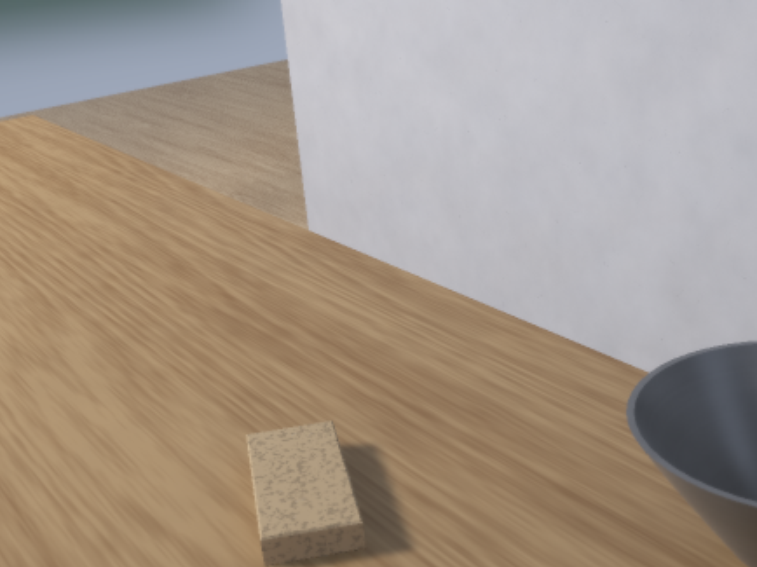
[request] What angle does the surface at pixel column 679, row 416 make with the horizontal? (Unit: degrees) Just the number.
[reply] 55
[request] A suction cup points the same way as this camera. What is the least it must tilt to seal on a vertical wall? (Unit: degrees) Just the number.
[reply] 21
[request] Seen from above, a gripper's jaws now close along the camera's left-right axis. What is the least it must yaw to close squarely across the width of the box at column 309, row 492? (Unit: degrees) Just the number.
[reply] 8
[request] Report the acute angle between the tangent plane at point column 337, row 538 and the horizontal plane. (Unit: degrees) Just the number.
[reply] 90
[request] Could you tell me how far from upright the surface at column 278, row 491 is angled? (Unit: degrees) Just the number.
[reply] 90
